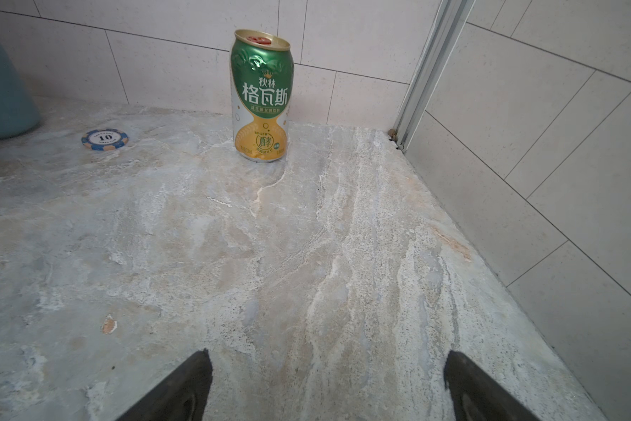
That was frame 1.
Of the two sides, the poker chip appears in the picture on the left.
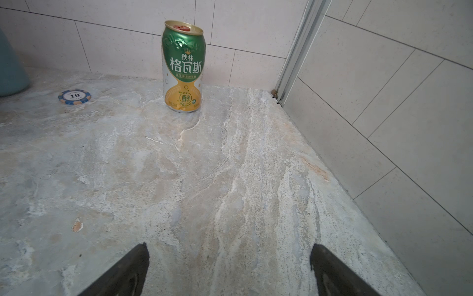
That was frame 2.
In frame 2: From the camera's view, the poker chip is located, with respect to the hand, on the left.
